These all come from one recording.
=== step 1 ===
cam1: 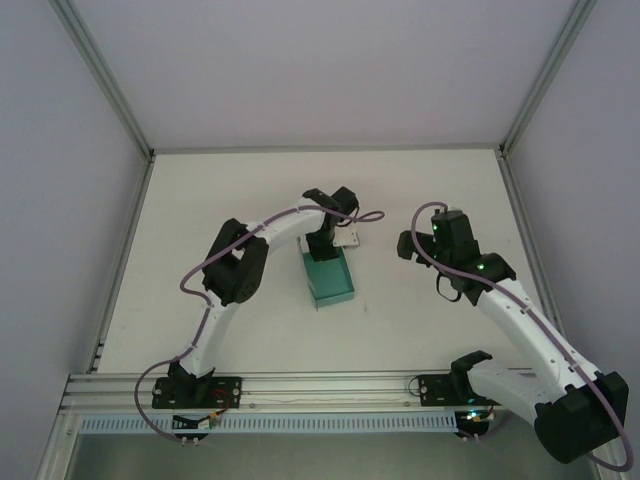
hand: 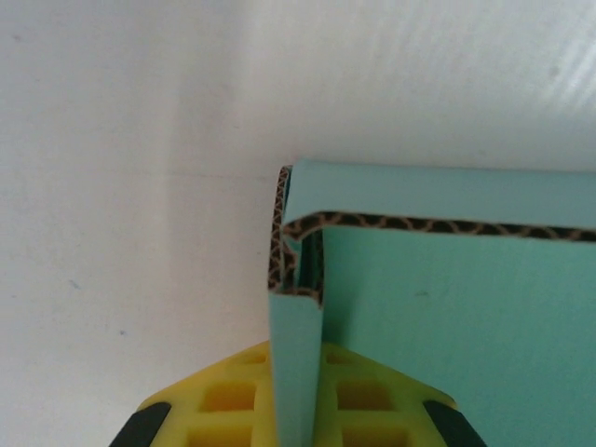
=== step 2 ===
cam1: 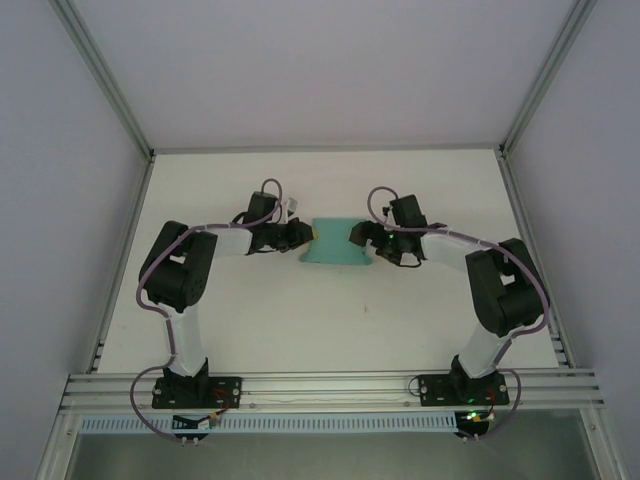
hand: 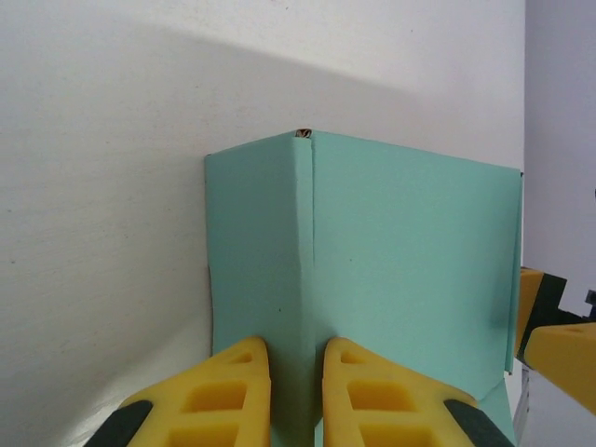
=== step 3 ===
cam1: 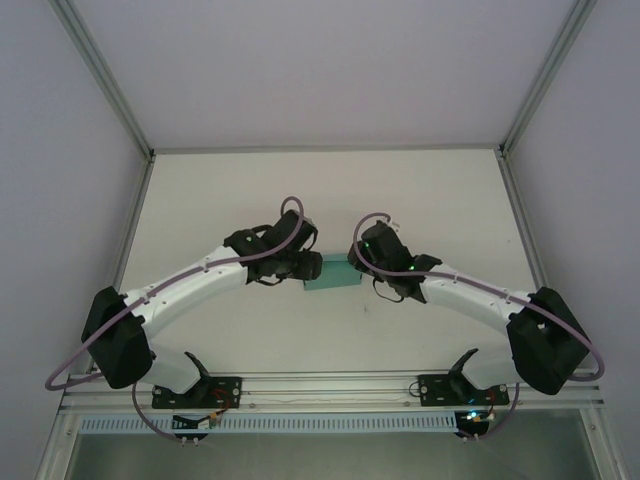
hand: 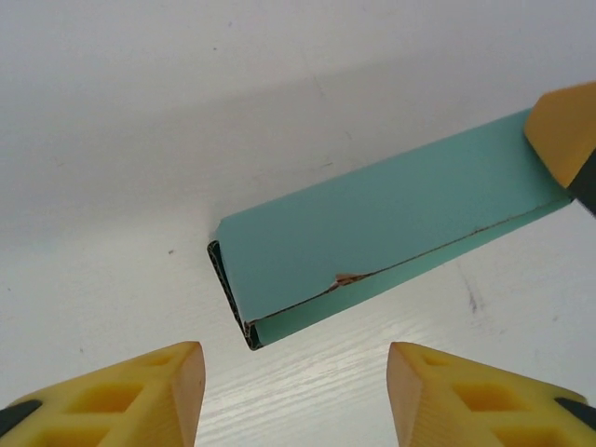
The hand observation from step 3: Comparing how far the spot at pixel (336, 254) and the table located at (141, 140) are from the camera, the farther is the table located at (141, 140).
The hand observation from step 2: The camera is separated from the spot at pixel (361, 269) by 10 centimeters.
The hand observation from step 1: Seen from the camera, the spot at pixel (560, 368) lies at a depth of 9 centimeters.
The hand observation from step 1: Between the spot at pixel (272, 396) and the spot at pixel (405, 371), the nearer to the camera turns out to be the spot at pixel (272, 396).
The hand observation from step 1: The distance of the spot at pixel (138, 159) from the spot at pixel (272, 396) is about 5 centimeters.
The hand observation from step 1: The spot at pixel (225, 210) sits 8 centimeters from the camera.
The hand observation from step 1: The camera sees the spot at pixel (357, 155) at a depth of 7 centimeters.
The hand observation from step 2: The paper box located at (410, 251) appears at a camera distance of 11 centimeters.
